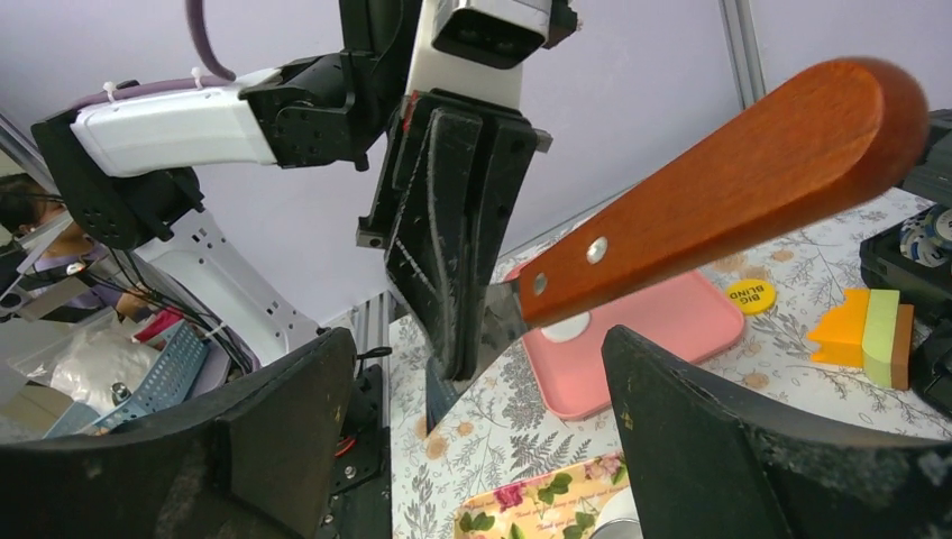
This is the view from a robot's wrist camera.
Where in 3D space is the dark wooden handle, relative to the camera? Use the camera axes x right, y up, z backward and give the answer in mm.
(55, 20, -78)
